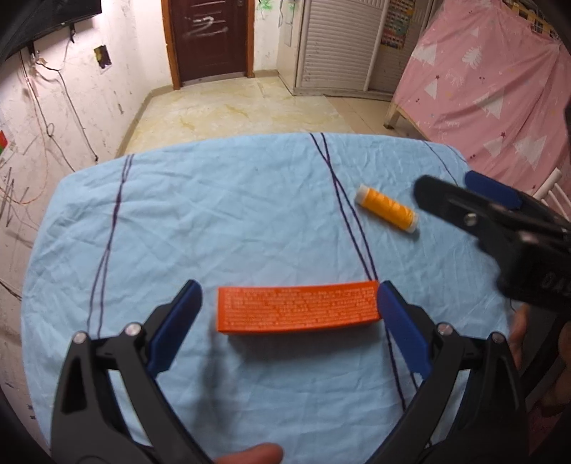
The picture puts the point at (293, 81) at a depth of 167.6 cm.
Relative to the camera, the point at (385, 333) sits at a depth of 12.2 cm.
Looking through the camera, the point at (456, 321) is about 12.4 cm away.
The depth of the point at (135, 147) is 130.9 cm.
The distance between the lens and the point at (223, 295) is 10.6 cm.
